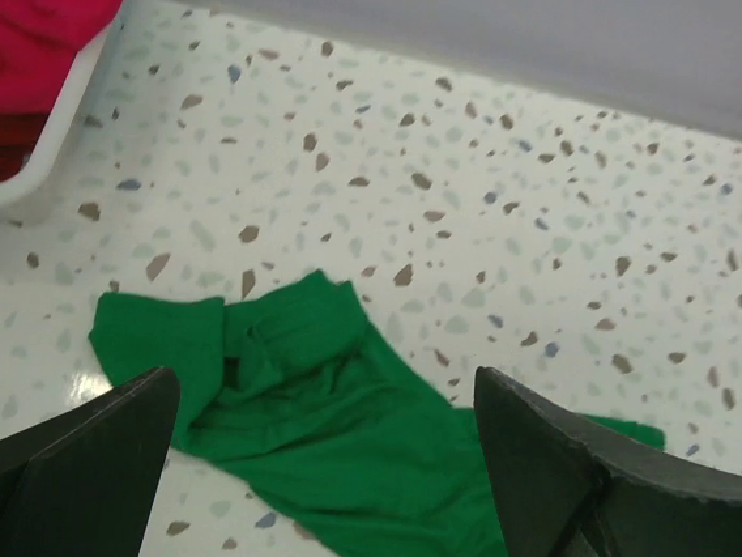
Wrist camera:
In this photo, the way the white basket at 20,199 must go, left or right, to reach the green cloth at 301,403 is right.
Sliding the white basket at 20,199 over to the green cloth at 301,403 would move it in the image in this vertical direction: down.
